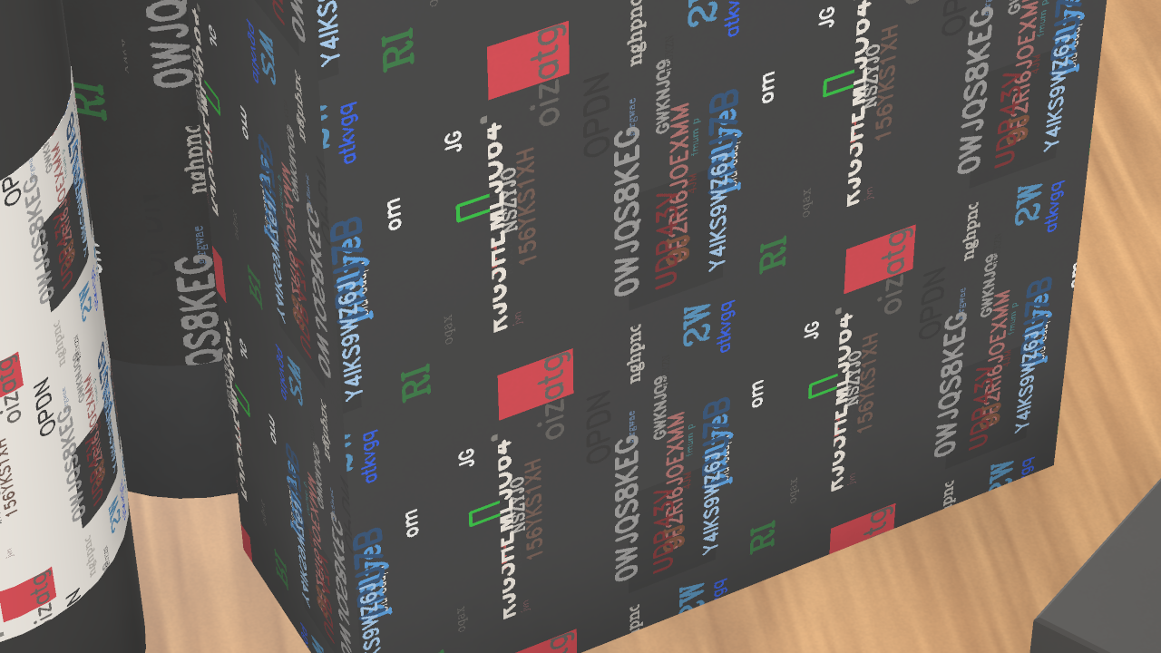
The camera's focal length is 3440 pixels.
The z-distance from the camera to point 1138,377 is 80 cm.
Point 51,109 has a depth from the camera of 62 cm.
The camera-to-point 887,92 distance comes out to 67 cm.
